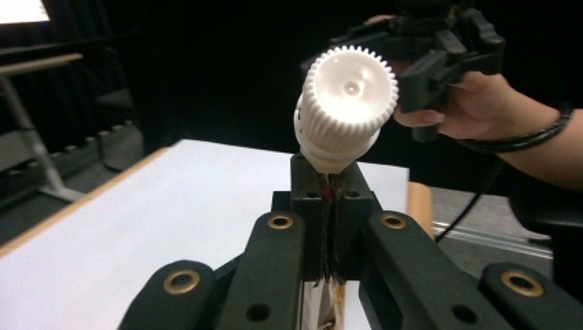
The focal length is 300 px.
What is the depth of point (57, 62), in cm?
112.2
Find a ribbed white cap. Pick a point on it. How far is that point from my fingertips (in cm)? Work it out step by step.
Where the fingertips would meet: pixel (317, 185), depth ≈ 11.4 cm
Ribbed white cap: pixel (347, 105), depth ≈ 7.4 cm
Ahead = object depth - fingertip depth = 7.4 - 11.4 = -4.0 cm
Right of the fingertips ≈ 0.4 cm
Down from the fingertips ≈ -2.2 cm
Straight-line distance = sqrt(ahead^2 + right^2 + down^2) = sqrt((-4.0)^2 + 0.4^2 + (-2.2)^2) = 4.6 cm
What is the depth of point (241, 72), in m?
1.241
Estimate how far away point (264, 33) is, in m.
1.130
